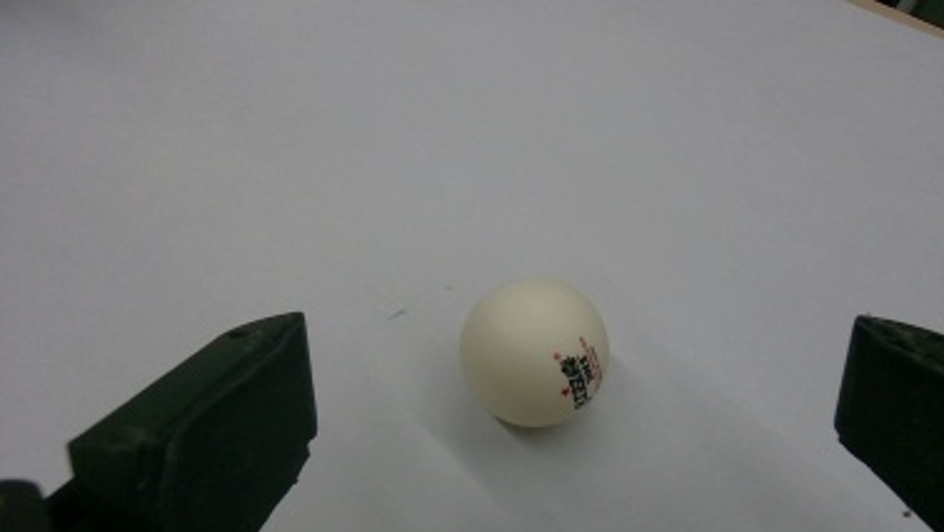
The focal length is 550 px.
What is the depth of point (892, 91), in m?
0.293
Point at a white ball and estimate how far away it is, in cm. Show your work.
Pixel: (535, 350)
Edge pixels: (534, 280), (534, 428)
Apparent size = 428 − 280 = 148 px
Real size ≈ 3.7 cm
Distance = focal length × real size / apparent size = 550 × 3.7 / 148 = 13.8 cm
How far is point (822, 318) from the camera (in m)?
0.189
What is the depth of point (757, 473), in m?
0.152
